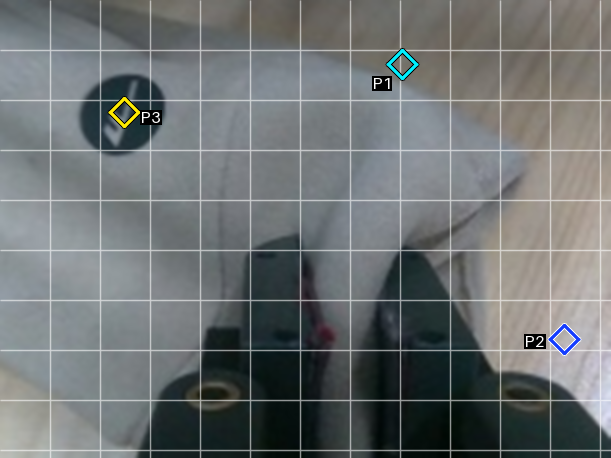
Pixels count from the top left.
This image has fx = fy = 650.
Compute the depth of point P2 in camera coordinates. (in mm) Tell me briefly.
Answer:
I'd say 121 millimetres.
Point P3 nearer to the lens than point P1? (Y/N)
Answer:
Y
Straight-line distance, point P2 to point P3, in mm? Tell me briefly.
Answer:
Looks like 95 millimetres.
